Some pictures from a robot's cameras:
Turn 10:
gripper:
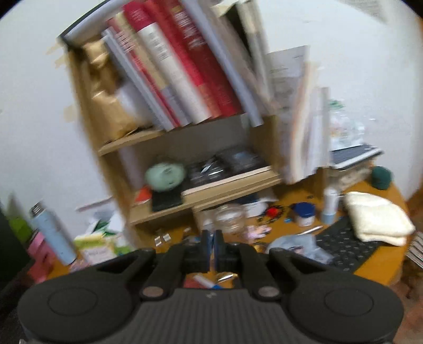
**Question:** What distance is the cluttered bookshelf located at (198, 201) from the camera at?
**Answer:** About 0.399 m.

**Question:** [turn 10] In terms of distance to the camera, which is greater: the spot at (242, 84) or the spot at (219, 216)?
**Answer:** The spot at (219, 216).

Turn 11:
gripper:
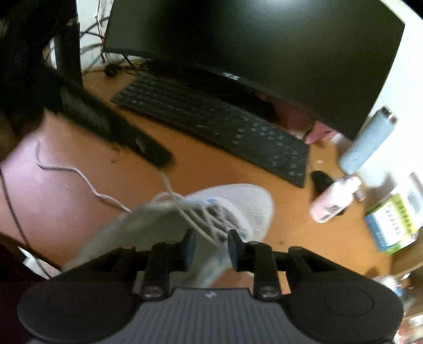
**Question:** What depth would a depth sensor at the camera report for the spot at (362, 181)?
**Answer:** About 0.462 m.

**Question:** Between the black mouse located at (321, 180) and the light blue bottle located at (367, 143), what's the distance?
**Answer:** About 0.179 m.

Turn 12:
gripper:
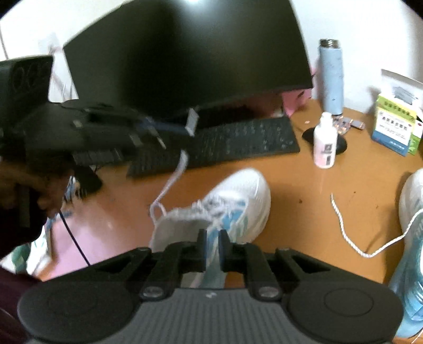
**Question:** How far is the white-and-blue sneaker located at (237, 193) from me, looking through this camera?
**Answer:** About 0.280 m.

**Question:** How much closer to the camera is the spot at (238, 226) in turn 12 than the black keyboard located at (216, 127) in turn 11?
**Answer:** 0.127 m.

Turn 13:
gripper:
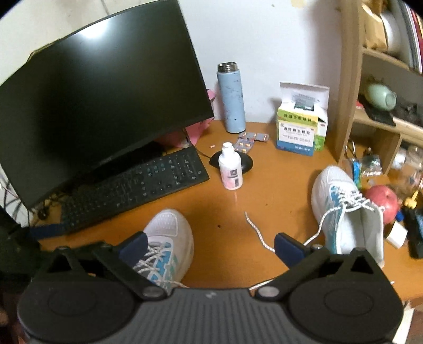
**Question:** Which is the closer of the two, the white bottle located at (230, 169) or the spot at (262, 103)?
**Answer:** The white bottle located at (230, 169).

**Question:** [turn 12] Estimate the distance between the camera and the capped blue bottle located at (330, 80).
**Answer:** About 0.381 m.

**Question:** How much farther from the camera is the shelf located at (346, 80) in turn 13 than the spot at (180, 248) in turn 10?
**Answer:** 0.237 m.

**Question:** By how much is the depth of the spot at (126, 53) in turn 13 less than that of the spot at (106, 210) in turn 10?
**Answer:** 0.157 m.

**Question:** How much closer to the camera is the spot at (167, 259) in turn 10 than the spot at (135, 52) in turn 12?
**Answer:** 0.254 m.

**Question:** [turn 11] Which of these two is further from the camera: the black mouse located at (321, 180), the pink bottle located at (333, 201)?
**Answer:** The black mouse.

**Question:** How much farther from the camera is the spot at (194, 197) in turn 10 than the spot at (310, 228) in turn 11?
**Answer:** 0.095 m.

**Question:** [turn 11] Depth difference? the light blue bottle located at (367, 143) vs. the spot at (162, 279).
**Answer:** About 0.298 m.

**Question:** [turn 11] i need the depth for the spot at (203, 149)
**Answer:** About 0.354 m.

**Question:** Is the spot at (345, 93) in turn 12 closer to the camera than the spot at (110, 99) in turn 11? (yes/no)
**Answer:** No.

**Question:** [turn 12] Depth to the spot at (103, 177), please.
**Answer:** About 0.589 m.

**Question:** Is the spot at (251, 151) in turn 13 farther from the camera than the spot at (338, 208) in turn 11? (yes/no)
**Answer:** Yes.

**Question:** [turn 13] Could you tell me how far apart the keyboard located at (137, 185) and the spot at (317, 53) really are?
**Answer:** About 0.599 m.

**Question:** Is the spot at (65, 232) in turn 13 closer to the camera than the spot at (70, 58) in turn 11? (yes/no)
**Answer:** No.

